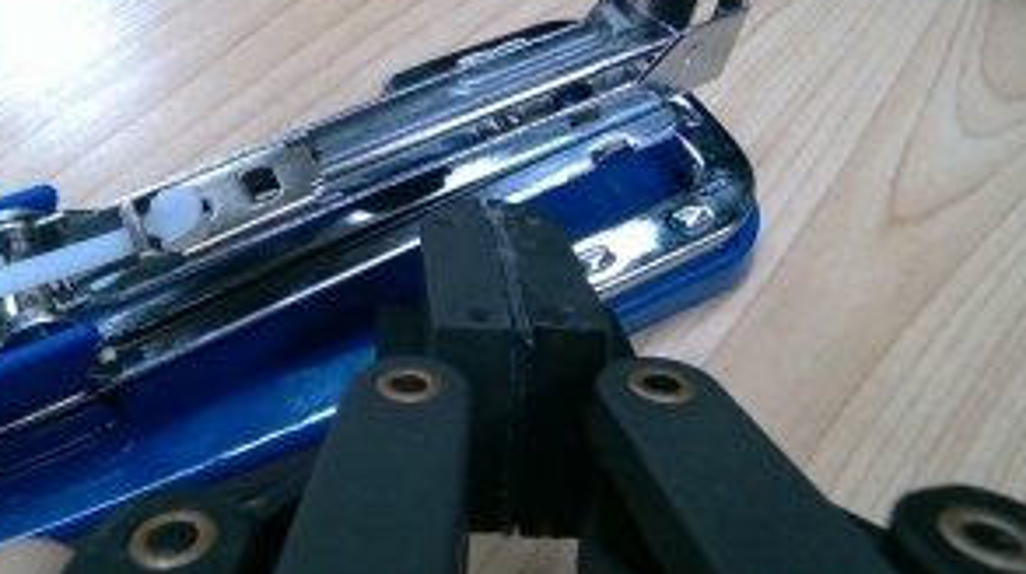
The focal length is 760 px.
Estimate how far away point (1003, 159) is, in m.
0.145
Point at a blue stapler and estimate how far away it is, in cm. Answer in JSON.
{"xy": [113, 351], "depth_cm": 9.6}
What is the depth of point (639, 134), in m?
0.118
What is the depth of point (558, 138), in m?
0.113
